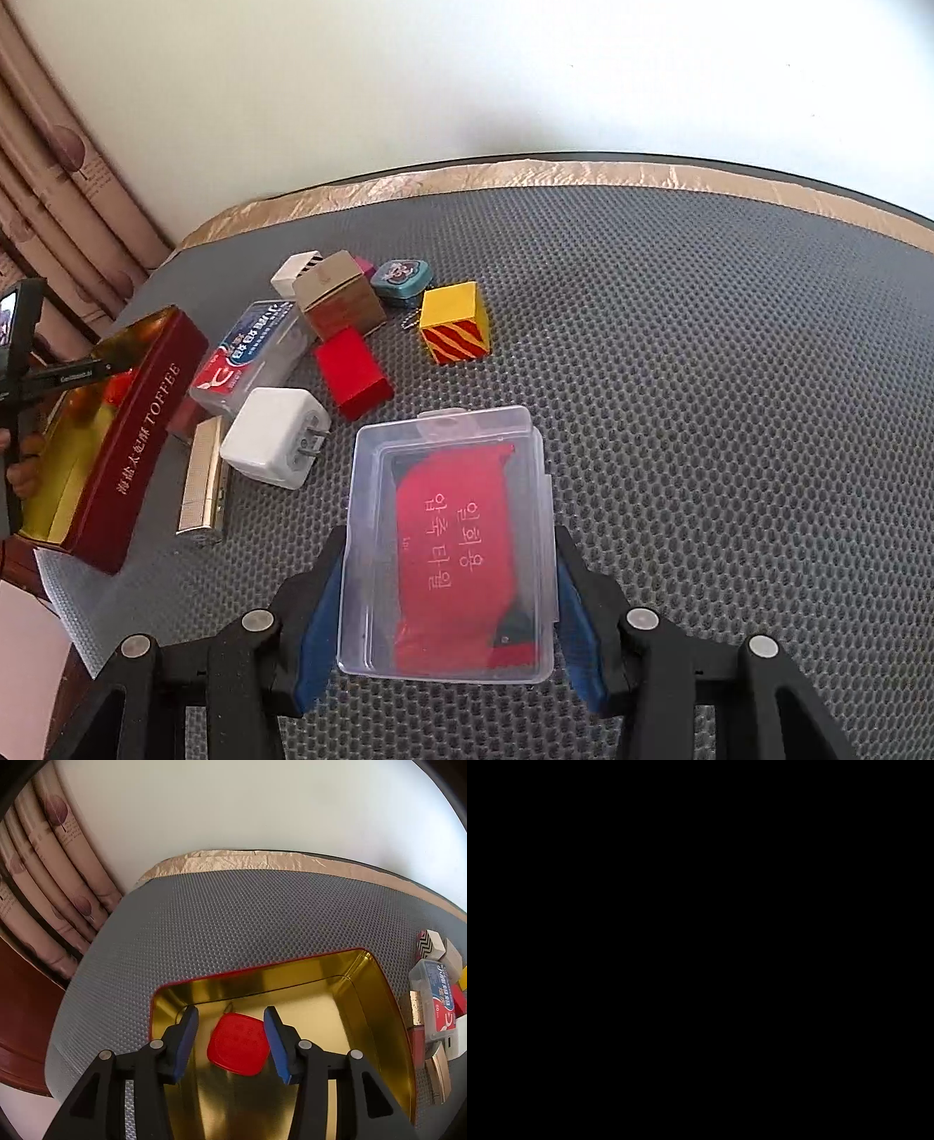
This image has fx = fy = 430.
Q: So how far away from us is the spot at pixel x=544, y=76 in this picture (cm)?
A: Its depth is about 31.4 cm.
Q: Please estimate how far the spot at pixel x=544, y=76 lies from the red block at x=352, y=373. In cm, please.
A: Best guess: 31.2 cm.
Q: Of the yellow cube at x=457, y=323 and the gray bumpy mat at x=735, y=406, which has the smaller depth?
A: Looks like the gray bumpy mat.
